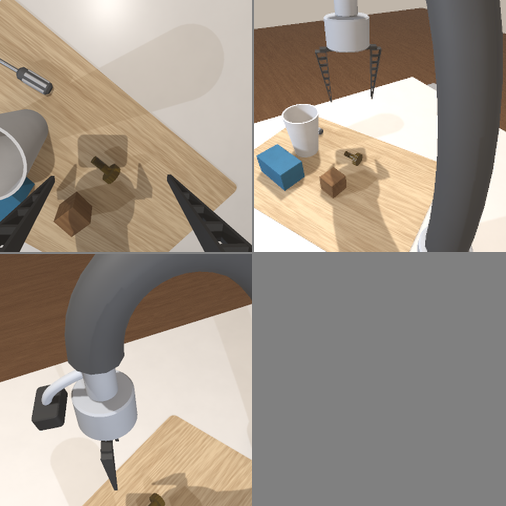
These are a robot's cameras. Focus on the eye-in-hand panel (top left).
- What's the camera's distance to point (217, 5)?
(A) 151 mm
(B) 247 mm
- (B) 247 mm
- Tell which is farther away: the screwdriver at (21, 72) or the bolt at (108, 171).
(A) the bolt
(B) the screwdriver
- (A) the bolt
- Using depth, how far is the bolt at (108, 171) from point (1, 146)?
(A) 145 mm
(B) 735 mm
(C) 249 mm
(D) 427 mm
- (A) 145 mm
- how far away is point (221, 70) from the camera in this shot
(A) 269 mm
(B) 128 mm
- (A) 269 mm
